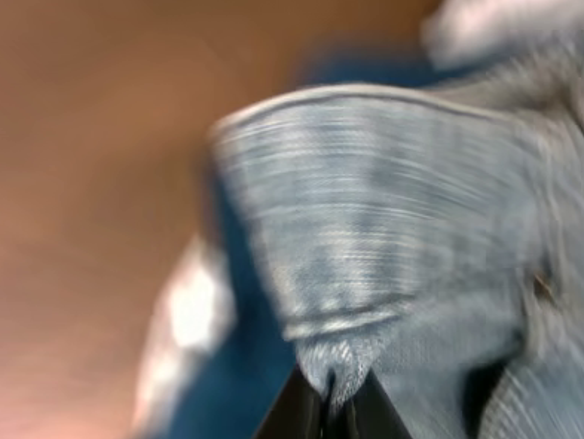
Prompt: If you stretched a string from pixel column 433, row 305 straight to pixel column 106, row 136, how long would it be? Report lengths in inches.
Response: 8.3 in

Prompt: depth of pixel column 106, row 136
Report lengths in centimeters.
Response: 29.8 cm

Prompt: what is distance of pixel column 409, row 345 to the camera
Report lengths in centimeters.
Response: 22.2 cm

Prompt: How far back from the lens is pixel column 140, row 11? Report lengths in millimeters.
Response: 316 mm

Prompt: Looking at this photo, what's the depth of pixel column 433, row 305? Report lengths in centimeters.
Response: 22.7 cm

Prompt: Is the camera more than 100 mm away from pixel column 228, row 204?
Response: yes

